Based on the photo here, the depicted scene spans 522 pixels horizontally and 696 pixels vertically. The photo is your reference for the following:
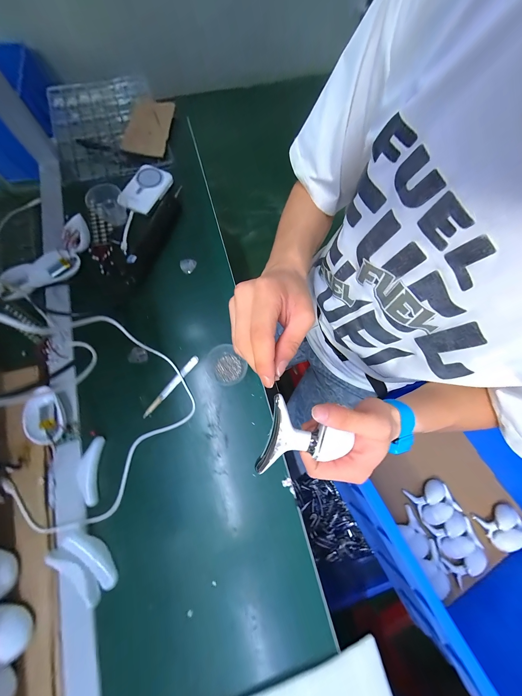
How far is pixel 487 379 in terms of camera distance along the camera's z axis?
24.1 centimetres

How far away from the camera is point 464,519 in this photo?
67.4 centimetres

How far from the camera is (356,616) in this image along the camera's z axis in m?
0.767

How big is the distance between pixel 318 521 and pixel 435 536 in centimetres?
33.2

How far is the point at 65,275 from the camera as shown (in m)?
0.414

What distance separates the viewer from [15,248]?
0.474m

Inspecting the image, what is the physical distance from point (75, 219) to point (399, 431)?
0.634 m

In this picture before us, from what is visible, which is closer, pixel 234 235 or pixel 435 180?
pixel 435 180

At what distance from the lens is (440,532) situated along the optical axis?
2.162ft

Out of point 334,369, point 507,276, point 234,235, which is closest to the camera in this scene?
point 507,276

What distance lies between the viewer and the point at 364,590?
67.4cm

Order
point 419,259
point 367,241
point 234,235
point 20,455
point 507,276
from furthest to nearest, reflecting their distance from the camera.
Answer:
1. point 234,235
2. point 20,455
3. point 367,241
4. point 419,259
5. point 507,276

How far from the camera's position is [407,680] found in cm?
59.7

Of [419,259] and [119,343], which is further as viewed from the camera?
[119,343]

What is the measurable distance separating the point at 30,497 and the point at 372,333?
0.532 m

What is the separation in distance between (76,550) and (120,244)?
501 mm

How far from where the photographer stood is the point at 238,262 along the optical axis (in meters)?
1.371

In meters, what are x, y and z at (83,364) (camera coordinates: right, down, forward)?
(-0.251, 0.023, 0.329)

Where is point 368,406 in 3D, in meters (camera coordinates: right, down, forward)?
(0.110, 0.060, 0.237)

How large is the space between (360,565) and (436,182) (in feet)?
3.351

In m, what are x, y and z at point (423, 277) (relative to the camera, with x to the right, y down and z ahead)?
(0.159, -0.069, 0.227)

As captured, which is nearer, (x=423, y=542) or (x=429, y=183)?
(x=429, y=183)

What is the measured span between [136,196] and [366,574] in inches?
47.02
